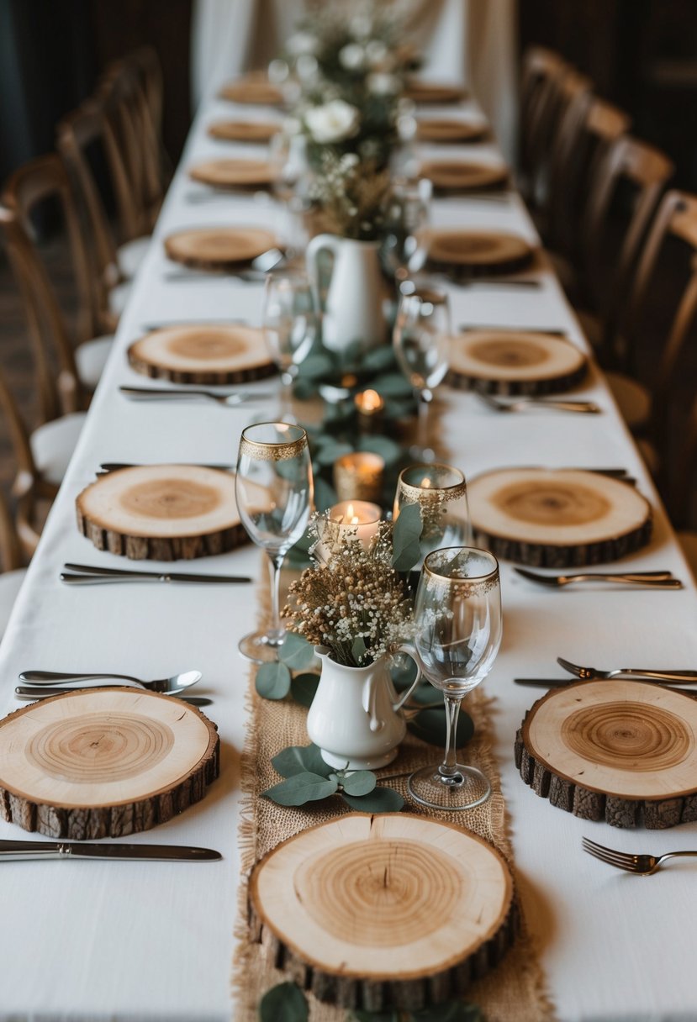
the silver knife at (x=134, y=576) overall length: 0.23 metres
the wine glass at (x=456, y=659) or the silver fork at (x=604, y=576) larger: The wine glass
the wooden slice placemat at (x=382, y=908) breadth: 0.23 metres
the green leaf sprig at (x=327, y=783) span: 0.13 metres
